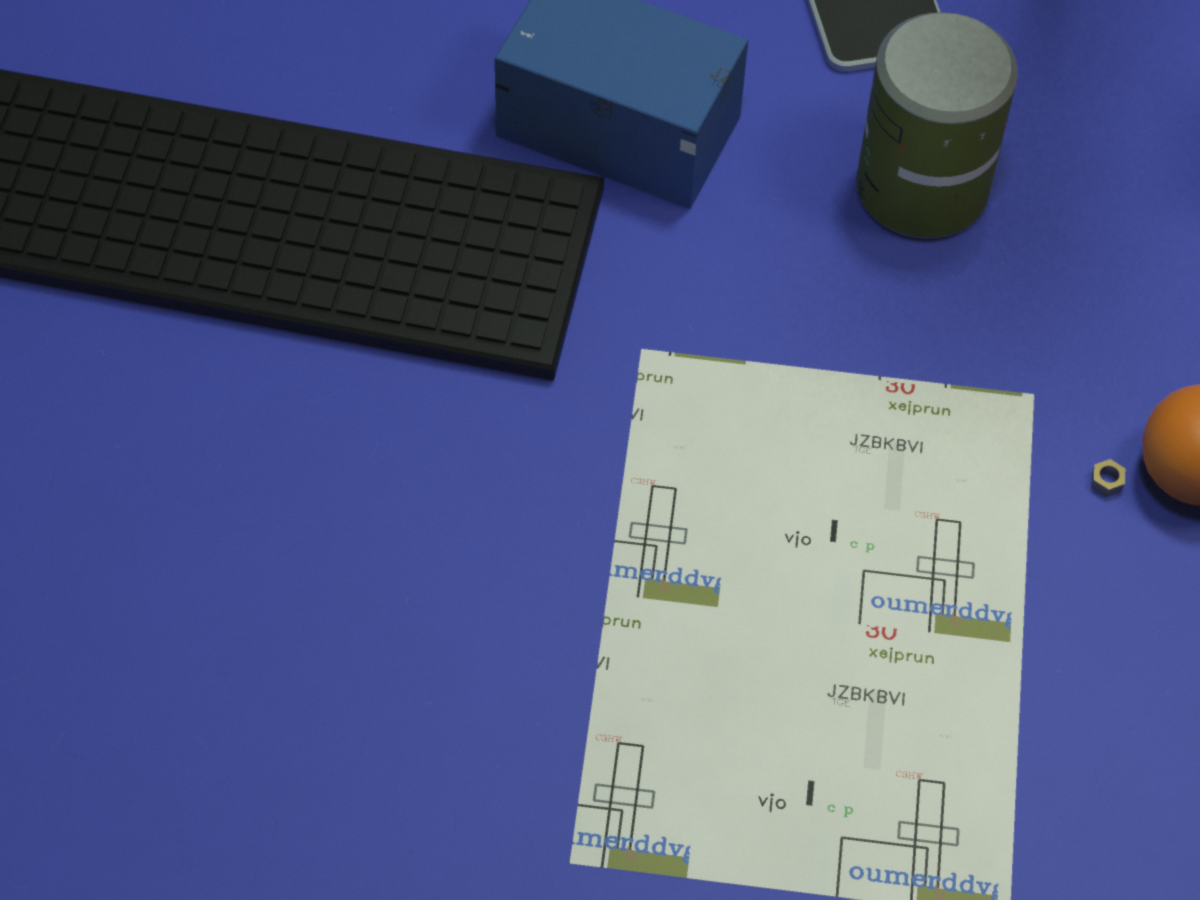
<question>From the camera, how far is the keyboard at [291, 224]? Use metres. A rough figure will do.</question>
<answer>Depth: 1.4 metres.</answer>
<question>The box at [621, 91] — depth? Use metres. A rough figure will do.</question>
<answer>About 1.4 metres from the camera.</answer>
<question>How much distance separates the camera from pixel [908, 441]? Use metres. A rough figure will do.</question>
<answer>1.4 metres, roughly.</answer>
<question>If I'm looking through this camera, how far away is pixel [176, 446]? Use metres. A rough figure will do.</question>
<answer>1.4 metres, roughly.</answer>
<question>How much distance separates the camera from the can at [935, 124]? Use metres. A rough figure will do.</question>
<answer>It's about 1.4 metres away.</answer>
<question>Estimate the true distance between the keyboard at [291, 224] and the can at [935, 124]. Use metres. A rough figure will do.</question>
<answer>About 0.3 metres, straight-line.</answer>
